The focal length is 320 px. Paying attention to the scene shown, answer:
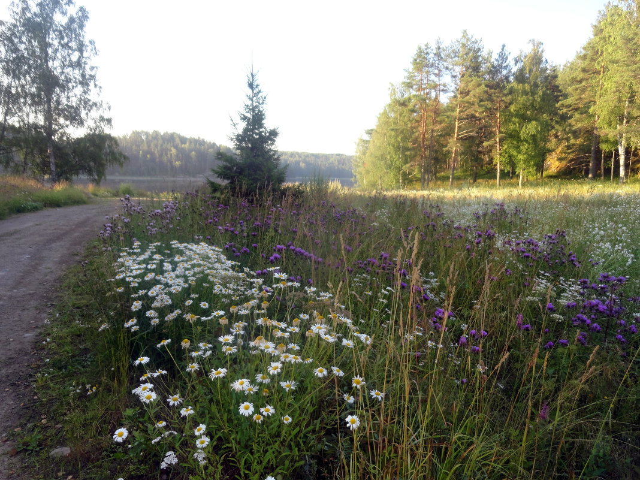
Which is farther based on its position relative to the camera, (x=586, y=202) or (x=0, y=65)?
(x=0, y=65)

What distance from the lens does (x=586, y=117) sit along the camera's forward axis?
25.8 m

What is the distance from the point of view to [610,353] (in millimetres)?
2350

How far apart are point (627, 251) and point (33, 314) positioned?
7797 millimetres

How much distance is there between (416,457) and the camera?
1.50m

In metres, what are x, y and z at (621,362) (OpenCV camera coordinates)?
(2.22, 0.90, 2.33)

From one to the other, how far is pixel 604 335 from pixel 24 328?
525cm

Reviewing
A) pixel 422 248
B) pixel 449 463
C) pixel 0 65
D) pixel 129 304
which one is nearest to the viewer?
pixel 449 463

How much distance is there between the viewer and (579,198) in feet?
31.7

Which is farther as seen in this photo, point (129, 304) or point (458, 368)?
point (129, 304)

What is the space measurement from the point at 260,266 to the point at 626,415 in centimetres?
343

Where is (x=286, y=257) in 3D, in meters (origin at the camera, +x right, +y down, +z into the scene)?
(-0.44, 0.23, 4.14)

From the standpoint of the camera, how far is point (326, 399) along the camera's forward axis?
1.92 metres

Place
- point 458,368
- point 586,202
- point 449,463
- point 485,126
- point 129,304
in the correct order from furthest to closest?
point 485,126
point 586,202
point 129,304
point 458,368
point 449,463

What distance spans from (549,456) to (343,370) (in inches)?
47.1

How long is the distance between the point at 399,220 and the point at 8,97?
20920 mm

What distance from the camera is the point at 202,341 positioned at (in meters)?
2.16

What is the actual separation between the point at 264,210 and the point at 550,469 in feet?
18.4

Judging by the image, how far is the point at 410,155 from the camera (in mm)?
34094

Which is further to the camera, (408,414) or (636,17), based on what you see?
(636,17)

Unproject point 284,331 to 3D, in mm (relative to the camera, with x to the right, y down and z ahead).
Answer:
(-262, 686, 2371)

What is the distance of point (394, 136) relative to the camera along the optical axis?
32531 millimetres

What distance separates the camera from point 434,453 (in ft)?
5.43
